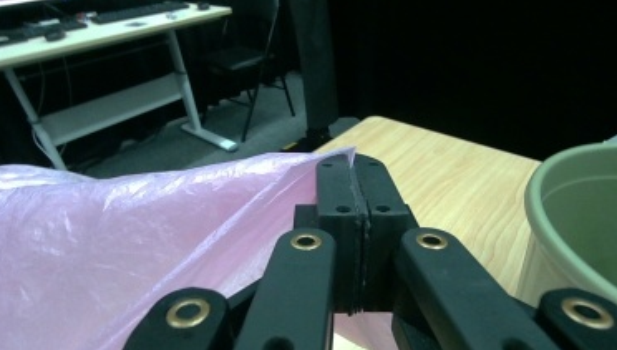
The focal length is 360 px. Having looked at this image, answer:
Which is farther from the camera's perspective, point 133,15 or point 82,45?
point 133,15

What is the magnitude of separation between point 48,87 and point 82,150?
0.379 metres

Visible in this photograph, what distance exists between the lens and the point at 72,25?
5.141 feet

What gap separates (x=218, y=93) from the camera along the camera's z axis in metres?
2.582

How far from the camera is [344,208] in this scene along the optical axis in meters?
0.084

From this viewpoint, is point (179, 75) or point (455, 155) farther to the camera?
point (179, 75)

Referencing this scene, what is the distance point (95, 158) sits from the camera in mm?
2073

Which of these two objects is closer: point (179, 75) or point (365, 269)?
point (365, 269)

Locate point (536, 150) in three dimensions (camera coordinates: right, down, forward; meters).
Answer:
(0.847, -0.092, 1.306)

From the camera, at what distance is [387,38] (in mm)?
1530

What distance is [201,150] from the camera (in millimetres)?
2107

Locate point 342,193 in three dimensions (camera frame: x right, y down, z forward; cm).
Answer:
(0.9, 0.5, 9.1)

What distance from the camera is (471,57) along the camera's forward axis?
4.344ft

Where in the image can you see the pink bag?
(135, 249)

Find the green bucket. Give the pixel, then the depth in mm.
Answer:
(606, 223), 326 mm

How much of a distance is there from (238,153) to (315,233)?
2.000 m

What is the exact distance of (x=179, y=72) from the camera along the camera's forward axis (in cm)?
207.6

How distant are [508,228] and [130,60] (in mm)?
2106

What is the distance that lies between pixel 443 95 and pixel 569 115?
1.476ft
